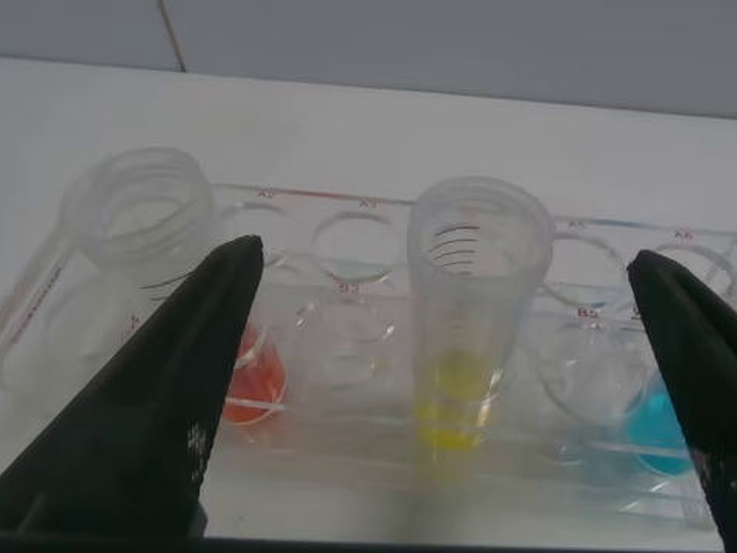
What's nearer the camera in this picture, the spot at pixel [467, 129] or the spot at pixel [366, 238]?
The spot at pixel [366, 238].
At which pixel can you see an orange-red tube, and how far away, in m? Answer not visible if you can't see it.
[254, 384], 0.16 meters
